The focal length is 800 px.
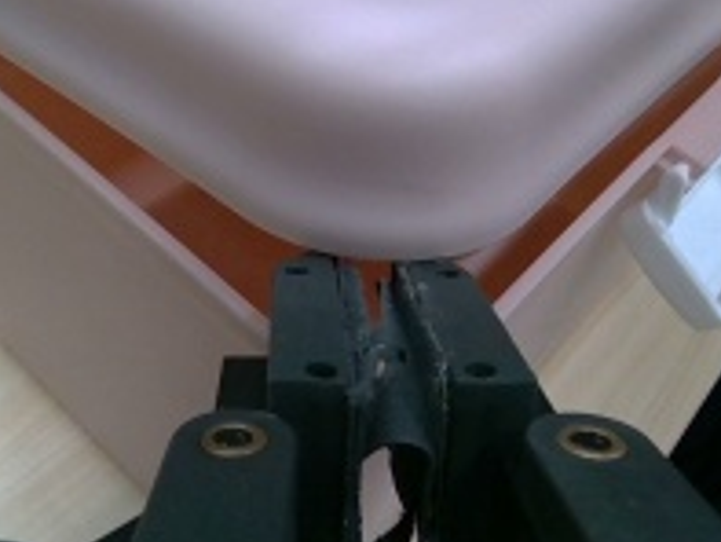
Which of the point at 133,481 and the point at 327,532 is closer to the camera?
the point at 327,532

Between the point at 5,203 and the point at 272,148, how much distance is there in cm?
10.6

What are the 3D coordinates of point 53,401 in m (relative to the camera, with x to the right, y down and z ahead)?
(-0.096, 0.041, 0.240)

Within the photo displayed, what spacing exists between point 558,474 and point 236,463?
0.090ft

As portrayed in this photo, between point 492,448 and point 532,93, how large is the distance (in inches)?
1.72

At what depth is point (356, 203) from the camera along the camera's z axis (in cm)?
9.8

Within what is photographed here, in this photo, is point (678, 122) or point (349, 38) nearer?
point (349, 38)

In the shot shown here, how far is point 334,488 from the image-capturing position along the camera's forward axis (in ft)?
0.264

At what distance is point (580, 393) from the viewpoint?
0.276 meters

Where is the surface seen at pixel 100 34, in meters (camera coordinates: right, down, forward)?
(-0.036, -0.033, 0.108)

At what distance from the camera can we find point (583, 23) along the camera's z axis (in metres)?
0.106

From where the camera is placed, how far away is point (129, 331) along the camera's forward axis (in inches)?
6.59

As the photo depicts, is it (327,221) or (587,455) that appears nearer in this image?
(587,455)

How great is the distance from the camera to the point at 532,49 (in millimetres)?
97

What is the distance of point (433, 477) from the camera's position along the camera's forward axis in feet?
0.269

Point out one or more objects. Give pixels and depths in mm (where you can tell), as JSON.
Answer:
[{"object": "latch", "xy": [711, 228], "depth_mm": 177}, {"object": "box", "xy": [345, 1]}]

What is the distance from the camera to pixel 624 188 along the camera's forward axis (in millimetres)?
151

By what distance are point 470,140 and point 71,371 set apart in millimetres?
154
